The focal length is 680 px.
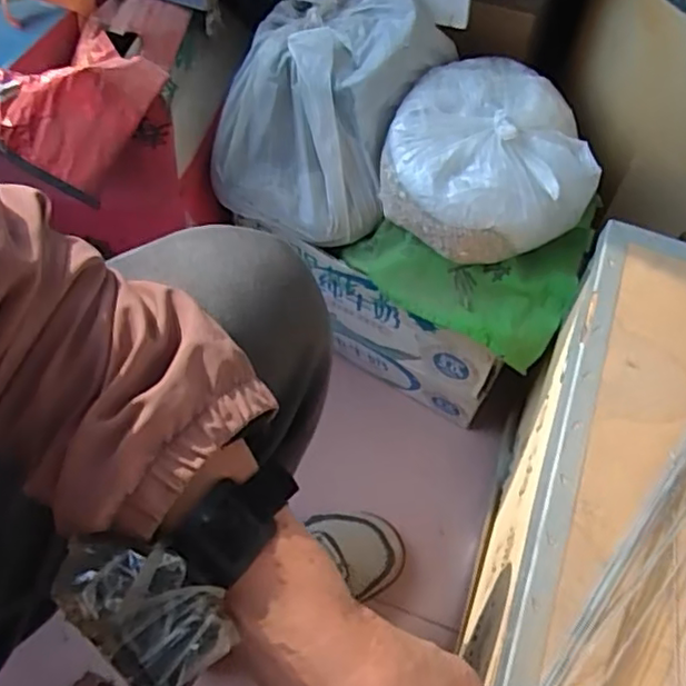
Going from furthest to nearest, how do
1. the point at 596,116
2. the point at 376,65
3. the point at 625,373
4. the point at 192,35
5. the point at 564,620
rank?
the point at 596,116 > the point at 192,35 > the point at 376,65 > the point at 625,373 > the point at 564,620

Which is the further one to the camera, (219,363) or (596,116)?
(596,116)

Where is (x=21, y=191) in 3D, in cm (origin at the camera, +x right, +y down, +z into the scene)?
(-15.7, -7.5, 33.3)

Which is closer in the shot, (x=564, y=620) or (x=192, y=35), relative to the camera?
(x=564, y=620)

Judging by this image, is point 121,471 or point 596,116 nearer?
point 121,471

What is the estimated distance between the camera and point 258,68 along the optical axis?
2.095 feet

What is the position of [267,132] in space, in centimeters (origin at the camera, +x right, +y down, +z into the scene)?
(-7.4, -20.8, 65.2)

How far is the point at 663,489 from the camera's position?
1.460 feet

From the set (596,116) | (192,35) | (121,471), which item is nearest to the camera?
(121,471)

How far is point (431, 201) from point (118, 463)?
39.2cm

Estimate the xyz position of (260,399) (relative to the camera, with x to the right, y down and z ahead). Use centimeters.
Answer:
(-4.0, 2.6, 34.4)

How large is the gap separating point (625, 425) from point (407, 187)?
27.9 centimetres

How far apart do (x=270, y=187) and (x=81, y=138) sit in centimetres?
17.7

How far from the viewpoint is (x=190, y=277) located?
1.258 ft

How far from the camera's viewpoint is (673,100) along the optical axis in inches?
26.80

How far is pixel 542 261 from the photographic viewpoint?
26.01 inches

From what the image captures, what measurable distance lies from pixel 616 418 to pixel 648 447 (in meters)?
0.027

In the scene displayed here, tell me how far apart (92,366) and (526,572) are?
286mm

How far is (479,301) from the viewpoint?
658 mm

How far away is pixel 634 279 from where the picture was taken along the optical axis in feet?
1.694

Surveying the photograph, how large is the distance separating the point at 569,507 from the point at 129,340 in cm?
29.4

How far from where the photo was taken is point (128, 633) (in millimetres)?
303

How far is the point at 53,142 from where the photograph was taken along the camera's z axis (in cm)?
59.5
